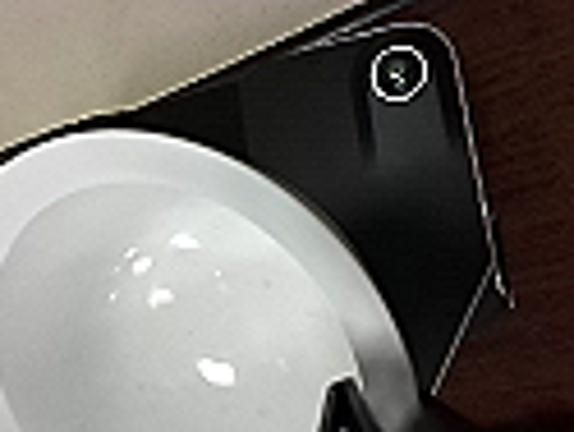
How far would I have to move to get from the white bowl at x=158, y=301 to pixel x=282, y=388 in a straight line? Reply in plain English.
In the real scene, the white bowl at x=158, y=301 and pixel x=282, y=388 are separated by 6.0 cm, point to point.
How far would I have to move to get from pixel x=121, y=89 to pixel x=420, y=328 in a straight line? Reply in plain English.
In the real scene, pixel x=121, y=89 and pixel x=420, y=328 are separated by 73.4 cm, point to point.
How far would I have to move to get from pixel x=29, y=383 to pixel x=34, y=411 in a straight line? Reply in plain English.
In the real scene, pixel x=29, y=383 and pixel x=34, y=411 are separated by 1.0 cm, point to point.
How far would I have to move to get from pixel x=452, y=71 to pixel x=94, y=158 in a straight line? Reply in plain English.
In the real scene, pixel x=452, y=71 and pixel x=94, y=158 are separated by 34.5 cm, point to point.
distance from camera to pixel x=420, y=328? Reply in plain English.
Looking through the camera, pixel x=420, y=328 is about 39.0 cm away.
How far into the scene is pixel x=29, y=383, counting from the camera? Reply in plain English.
Pixel x=29, y=383 lies at roughly 16.2 cm from the camera.
